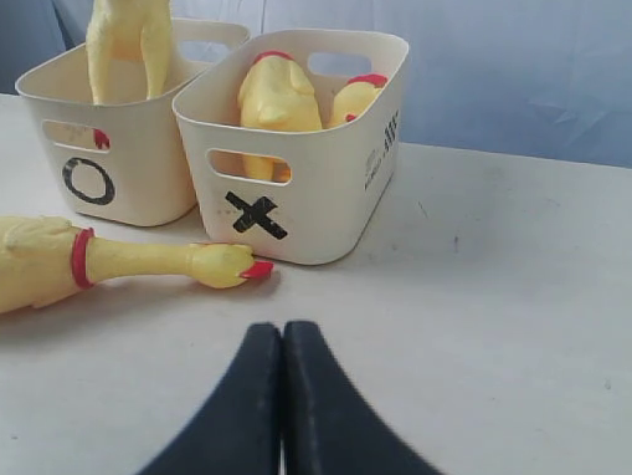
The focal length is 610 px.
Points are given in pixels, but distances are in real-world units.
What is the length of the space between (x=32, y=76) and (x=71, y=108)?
100 mm

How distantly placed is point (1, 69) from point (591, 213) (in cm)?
110.4

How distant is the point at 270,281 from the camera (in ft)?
1.812

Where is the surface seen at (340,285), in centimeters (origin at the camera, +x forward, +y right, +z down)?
(54.4, 2.2, 4.2)

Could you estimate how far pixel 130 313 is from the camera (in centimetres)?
52.5

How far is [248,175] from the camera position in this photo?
0.552 m

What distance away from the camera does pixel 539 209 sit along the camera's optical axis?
2.048 ft

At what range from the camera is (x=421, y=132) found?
874 millimetres

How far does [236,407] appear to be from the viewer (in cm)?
8.5

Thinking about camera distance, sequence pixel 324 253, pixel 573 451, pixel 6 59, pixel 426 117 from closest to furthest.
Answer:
pixel 573 451, pixel 324 253, pixel 426 117, pixel 6 59

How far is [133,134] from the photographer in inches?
21.33

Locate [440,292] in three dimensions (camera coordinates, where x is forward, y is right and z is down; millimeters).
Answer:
(532, 105, 47)

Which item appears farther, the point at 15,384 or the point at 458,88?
the point at 458,88

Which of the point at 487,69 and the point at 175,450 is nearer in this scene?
the point at 175,450

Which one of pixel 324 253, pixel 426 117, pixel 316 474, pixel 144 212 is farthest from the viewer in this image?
pixel 426 117

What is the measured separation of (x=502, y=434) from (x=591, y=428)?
0.058 m

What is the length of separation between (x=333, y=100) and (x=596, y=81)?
0.320 metres

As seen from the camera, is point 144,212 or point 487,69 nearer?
point 144,212

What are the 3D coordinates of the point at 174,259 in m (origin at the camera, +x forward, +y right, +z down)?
(0.525, -0.122, 0.019)

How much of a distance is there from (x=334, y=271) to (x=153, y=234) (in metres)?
0.194

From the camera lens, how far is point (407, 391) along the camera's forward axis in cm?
45.1

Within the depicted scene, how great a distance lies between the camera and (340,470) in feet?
0.232

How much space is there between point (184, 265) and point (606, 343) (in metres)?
0.338
